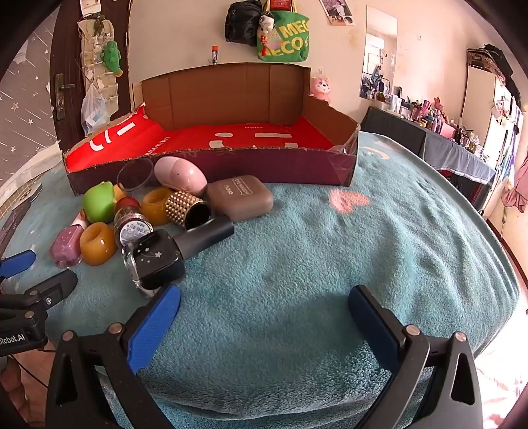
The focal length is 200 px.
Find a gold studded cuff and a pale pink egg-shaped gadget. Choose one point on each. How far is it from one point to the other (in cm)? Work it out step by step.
Gold studded cuff: pixel (188, 208), depth ≈ 13.1 cm
Pale pink egg-shaped gadget: pixel (181, 175), depth ≈ 14.5 cm
Gap in the image plane ≈ 3.0 cm
Depth gap = 14.5 - 13.1 = 1.4 cm
Total distance = sqrt(gap in the image plane^2 + depth gap^2) = sqrt(3.0^2 + 1.4^2) = 3.3 cm
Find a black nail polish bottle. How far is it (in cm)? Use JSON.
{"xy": [158, 260], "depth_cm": 9.9}
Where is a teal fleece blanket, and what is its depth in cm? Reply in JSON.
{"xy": [297, 250], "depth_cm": 13.4}
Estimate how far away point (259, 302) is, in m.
0.103
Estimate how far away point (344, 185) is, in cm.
20.2
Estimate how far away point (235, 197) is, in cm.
15.1
